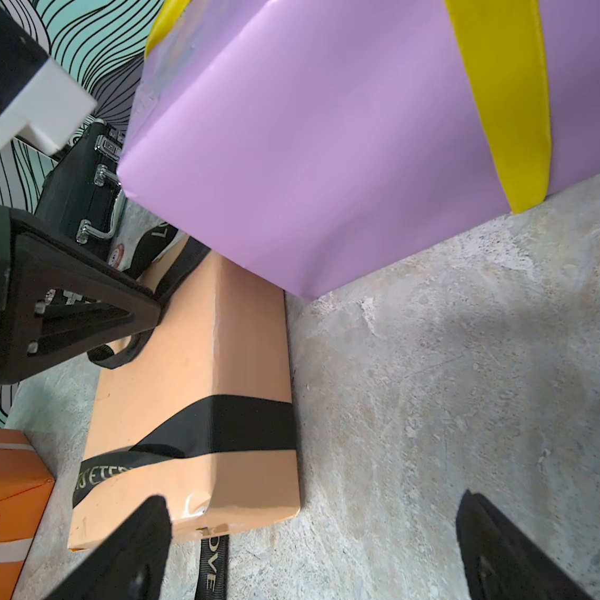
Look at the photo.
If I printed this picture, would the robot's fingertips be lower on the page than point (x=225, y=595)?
No.
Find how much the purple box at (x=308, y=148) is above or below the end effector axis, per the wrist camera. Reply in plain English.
You need 3.1 inches up.
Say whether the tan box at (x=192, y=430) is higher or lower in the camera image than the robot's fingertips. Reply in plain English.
In the camera image, the tan box at (x=192, y=430) appears higher than the robot's fingertips.
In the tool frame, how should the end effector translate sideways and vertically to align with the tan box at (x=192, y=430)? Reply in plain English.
Go 2.3 inches left and 1.6 inches down.
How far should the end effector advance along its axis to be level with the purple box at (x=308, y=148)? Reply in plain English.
3.3 inches.
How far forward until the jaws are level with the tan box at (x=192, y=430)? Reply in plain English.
It's 2.8 inches.
